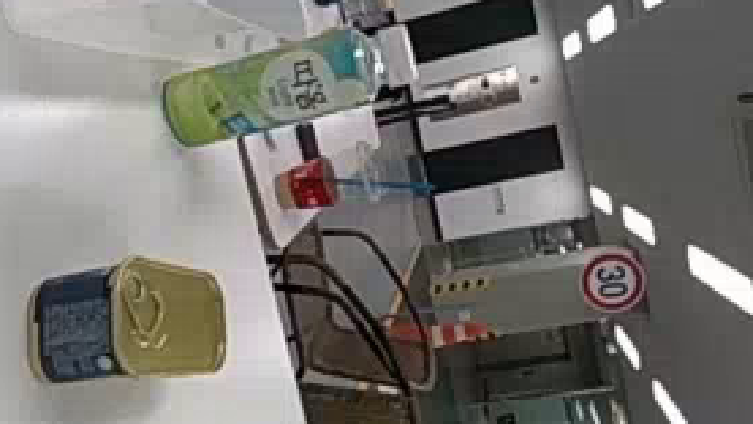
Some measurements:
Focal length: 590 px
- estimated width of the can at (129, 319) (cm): 5.0
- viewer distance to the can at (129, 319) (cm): 26.2
